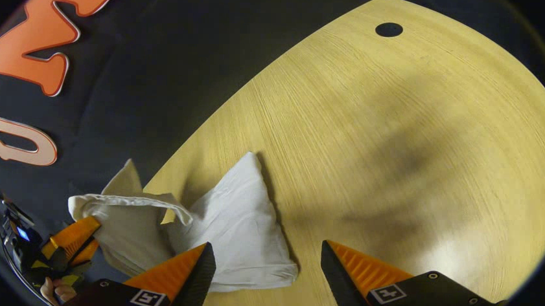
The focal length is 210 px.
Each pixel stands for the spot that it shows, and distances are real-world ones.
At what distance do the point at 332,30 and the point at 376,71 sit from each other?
21.0cm

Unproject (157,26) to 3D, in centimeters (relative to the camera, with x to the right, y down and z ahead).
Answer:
(-20.2, -26.1, 26.3)

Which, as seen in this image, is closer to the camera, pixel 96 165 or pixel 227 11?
pixel 227 11

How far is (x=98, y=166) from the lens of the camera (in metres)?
0.51

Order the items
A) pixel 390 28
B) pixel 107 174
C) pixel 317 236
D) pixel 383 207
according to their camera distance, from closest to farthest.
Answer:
pixel 383 207 < pixel 317 236 < pixel 390 28 < pixel 107 174

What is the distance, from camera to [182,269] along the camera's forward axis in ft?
0.32

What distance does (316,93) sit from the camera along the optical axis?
0.35 metres

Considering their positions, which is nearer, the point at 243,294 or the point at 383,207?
the point at 383,207

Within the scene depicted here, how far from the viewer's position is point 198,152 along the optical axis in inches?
21.36

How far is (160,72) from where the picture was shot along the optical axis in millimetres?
358

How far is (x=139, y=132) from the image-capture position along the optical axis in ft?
1.61

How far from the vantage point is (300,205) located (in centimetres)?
28.0

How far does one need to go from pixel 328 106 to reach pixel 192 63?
0.29 metres

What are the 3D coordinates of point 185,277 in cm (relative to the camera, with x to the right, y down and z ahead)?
(-4.8, 7.9, 8.8)

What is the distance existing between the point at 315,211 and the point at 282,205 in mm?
57

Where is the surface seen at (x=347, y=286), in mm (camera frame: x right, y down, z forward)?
(40, 78, 81)

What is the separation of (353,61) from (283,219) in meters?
0.33

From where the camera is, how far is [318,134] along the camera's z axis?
12.17 inches

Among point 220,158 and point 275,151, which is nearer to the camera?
point 275,151

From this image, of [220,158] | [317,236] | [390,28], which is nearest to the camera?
[317,236]

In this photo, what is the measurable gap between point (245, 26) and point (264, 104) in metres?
0.20

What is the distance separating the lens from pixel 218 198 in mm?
367

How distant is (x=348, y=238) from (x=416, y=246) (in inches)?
3.36
